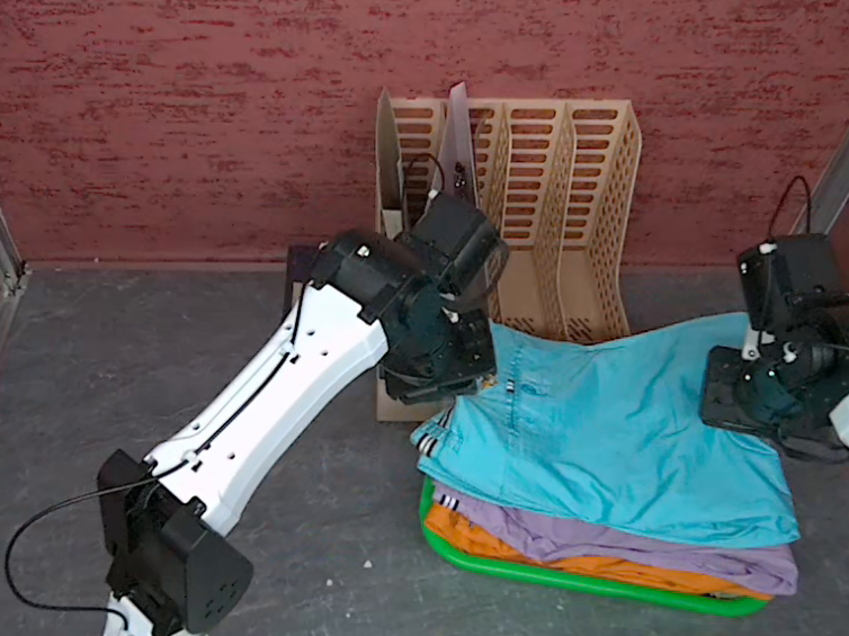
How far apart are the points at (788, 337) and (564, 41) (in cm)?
56.2
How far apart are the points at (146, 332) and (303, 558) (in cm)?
41.9
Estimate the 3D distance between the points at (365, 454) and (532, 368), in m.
0.269
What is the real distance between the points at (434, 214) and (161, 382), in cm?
58.5
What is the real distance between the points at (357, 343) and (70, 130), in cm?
70.4
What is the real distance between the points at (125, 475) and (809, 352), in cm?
45.3
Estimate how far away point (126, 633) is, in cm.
58.8
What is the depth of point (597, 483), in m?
0.783
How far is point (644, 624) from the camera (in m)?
0.901
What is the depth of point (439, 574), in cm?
93.1
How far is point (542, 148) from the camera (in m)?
1.098
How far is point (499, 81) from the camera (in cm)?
101.2
